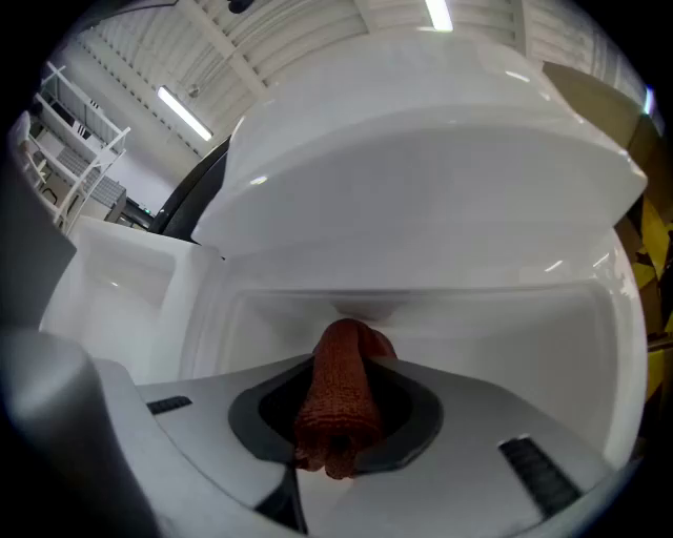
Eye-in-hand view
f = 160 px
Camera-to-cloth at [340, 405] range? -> around 2.1 inches
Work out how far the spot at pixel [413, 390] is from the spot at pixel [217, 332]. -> around 5.0 inches
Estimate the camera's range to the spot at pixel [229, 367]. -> around 3.8 inches
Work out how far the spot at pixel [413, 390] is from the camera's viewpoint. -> around 2.1 inches
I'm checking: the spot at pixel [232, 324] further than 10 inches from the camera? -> no
